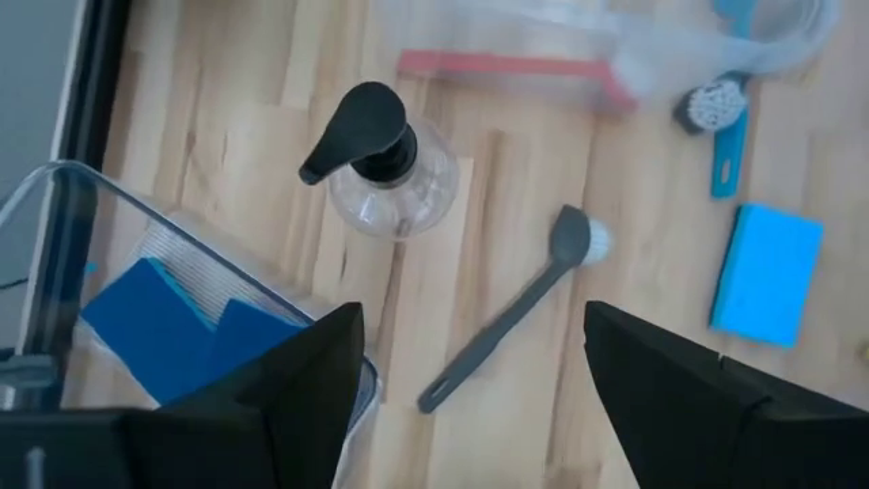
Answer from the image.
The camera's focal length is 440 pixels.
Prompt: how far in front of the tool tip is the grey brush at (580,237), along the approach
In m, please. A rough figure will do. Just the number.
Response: 0.22

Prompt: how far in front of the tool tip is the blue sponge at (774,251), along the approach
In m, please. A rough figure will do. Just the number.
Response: 0.23

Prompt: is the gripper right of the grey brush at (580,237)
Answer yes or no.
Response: no

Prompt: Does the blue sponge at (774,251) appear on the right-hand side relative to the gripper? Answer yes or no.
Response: yes

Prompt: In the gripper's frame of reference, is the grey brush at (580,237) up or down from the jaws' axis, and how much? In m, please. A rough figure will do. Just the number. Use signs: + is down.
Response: 0.05

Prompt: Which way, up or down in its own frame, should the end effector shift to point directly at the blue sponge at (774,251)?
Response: down

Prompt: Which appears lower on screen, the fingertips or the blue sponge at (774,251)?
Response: the fingertips

